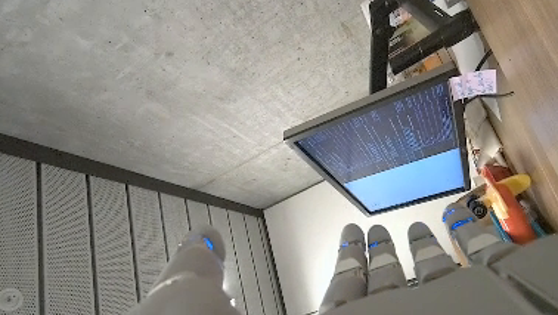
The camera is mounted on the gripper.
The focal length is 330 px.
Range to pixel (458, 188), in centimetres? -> Roughly 102.1 centimetres.
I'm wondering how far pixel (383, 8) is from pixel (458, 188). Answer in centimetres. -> They're about 56.8 centimetres apart.
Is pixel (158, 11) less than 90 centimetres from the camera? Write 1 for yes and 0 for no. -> 0
